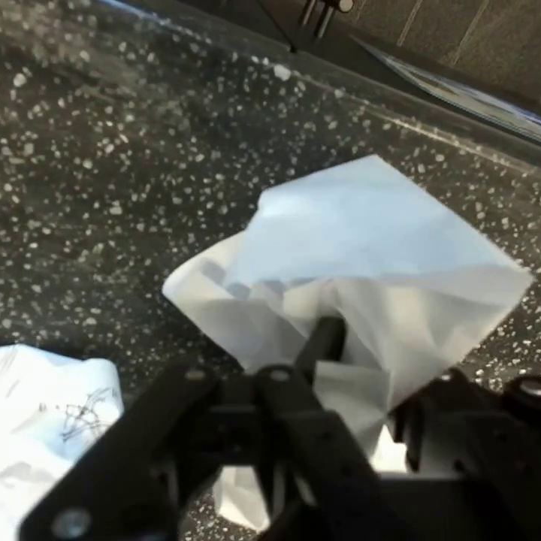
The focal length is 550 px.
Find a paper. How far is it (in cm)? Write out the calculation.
Position in the image: (355, 249)
Edges: (258, 208), (444, 371)
Span in the image = √((444 - 258)² + (371 - 208)²) = 247 px
Physical span ≈ 6.9 cm
Distance = focal length × physical span / span in the image = 550 × 6.9 / 247 = 15.4 cm
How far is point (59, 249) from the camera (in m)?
0.172
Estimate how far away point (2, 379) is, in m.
0.180
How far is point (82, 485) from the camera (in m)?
0.091
